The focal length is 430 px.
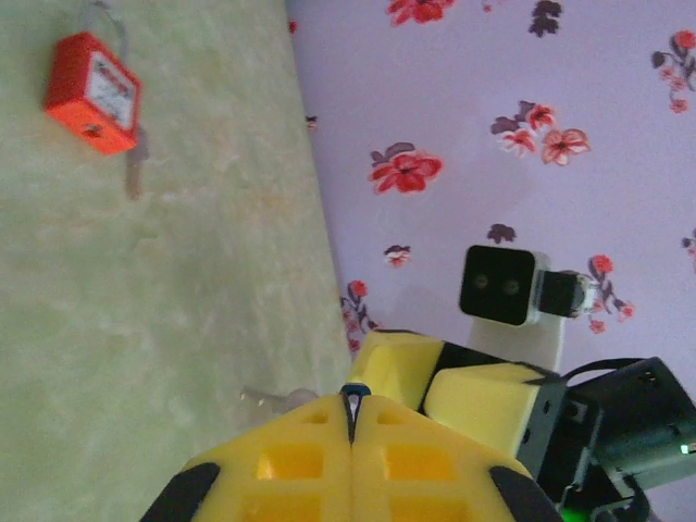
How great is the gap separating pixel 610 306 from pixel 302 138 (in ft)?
1.715

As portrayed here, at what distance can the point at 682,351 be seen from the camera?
0.618 meters

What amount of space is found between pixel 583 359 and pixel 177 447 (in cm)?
60.8

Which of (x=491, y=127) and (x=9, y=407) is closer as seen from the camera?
(x=9, y=407)

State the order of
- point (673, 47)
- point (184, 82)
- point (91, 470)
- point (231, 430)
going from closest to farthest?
point (91, 470), point (231, 430), point (184, 82), point (673, 47)

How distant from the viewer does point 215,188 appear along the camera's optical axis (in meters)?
0.346

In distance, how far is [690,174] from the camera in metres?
0.613

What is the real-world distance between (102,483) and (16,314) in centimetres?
8.5

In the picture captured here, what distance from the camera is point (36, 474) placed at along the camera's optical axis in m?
0.163

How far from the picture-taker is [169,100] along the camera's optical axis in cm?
30.4

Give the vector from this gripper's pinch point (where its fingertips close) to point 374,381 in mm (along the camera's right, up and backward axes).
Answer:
(10, -19, -78)

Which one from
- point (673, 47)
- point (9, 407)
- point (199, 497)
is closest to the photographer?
point (199, 497)

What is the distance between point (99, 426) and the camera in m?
0.194

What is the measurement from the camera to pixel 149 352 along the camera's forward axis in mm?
235

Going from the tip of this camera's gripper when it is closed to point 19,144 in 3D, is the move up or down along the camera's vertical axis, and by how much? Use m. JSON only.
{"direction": "up", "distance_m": 0.080}

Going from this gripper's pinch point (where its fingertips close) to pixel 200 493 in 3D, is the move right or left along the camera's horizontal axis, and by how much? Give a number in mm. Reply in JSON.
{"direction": "left", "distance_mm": 21}

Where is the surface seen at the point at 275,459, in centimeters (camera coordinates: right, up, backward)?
(-1.2, -3.3, -7.0)

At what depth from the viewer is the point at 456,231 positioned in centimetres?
67.8

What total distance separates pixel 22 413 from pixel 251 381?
0.190 m

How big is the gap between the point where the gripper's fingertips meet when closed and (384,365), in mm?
84

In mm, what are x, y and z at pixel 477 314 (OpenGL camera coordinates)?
(73, -30, -240)

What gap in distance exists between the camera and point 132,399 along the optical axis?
0.711 ft

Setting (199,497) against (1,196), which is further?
(1,196)

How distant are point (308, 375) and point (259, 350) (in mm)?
116

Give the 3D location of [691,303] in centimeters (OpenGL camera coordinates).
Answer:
(49.8, -6.3, -61.5)

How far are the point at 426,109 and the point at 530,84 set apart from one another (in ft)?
0.524
